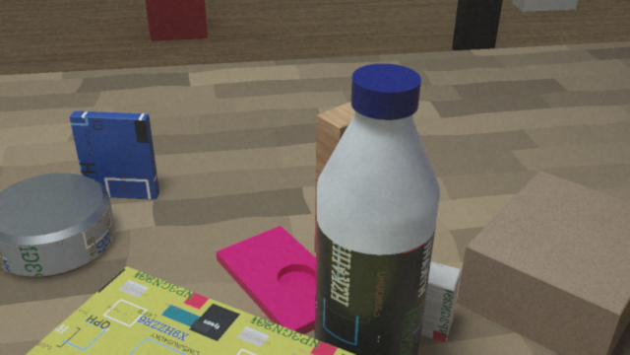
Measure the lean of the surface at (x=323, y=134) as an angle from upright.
0°
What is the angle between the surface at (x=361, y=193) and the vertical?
24°
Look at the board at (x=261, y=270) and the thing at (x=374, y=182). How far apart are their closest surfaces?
1.4 cm
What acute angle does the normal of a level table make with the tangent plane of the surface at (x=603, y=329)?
0°
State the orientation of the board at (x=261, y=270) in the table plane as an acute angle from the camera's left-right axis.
55°
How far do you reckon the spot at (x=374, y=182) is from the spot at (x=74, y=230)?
24.3 cm
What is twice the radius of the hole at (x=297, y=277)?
2.7 cm
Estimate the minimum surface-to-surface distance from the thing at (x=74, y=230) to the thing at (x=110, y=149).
1.5 cm
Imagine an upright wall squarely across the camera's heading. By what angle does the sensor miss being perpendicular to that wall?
57°
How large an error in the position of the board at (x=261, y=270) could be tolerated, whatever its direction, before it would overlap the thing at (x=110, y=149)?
9.2 cm
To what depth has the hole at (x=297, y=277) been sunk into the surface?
0.7 cm
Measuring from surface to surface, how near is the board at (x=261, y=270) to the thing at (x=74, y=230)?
7.8 cm
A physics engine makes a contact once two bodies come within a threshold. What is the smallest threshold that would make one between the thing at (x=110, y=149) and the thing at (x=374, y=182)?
20.1 cm
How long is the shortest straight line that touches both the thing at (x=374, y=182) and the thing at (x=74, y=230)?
17.5 cm
